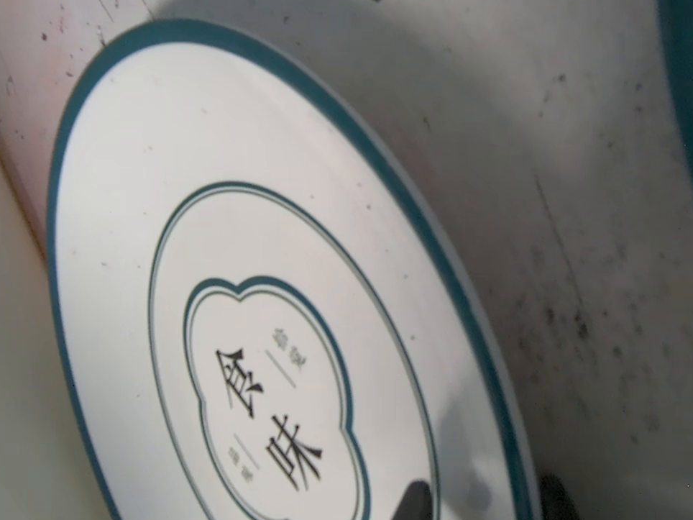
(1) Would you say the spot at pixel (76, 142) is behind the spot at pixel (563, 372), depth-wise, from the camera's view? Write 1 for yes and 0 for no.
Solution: 1
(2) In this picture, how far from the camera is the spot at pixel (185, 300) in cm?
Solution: 15.6cm
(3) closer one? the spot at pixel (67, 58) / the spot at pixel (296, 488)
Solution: The spot at pixel (296, 488)
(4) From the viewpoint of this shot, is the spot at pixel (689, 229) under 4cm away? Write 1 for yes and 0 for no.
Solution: 0
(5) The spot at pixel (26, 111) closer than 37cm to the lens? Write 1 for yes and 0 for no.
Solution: 1
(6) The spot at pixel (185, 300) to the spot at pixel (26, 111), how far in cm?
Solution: 12.9cm
